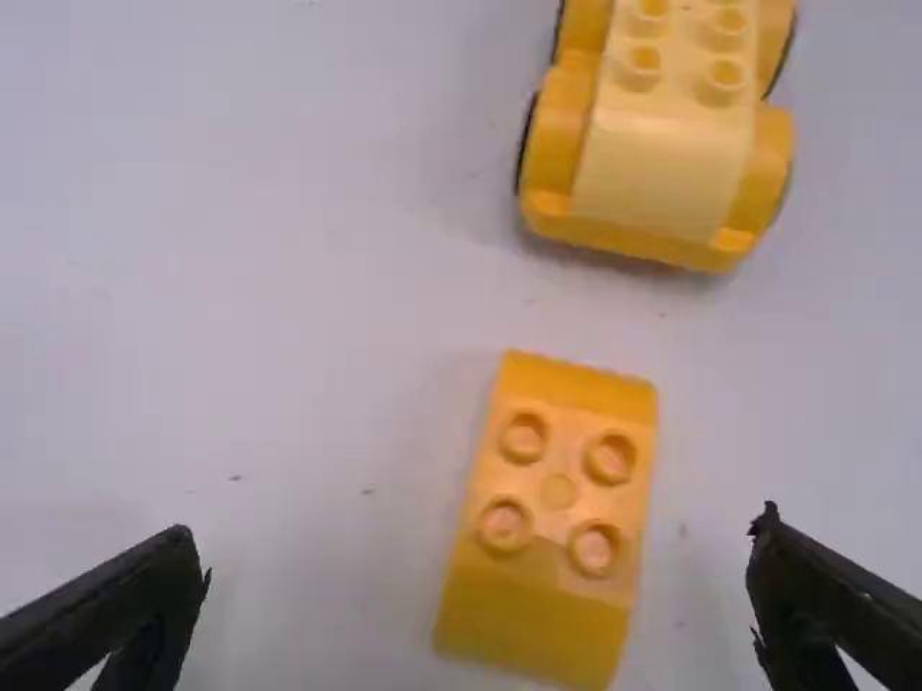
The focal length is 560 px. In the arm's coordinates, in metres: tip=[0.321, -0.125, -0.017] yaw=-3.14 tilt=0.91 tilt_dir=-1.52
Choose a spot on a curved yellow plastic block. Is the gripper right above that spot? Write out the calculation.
Curved yellow plastic block: pixel (558, 542)
Spot straight below the gripper: (476, 555)
Offset right in the image ≈ 0.014 m
Offset up in the image ≈ 0.002 m
Image right, in the arm's axes = (cos(yaw), sin(yaw)) = (cos(-3.14), sin(-3.14)) = (-1.000, -0.002)
Image up, in the arm's axes = (-sin(yaw), cos(yaw)) = (0.002, -1.000)
Move = offset right * image right + offset up * image up = 0.014 * (-1.000, -0.002) + 0.002 * (0.002, -1.000) = (-0.014, -0.002) m
Target = tip + move = (0.321, -0.125) + (-0.014, -0.002) = (0.307, -0.127) m
Length of the move = sqrt((-0.014)^2 + (-0.002)^2) = 0.014 m
Lined up (within 0.02 m)? 0.014 < 0.02, so yes
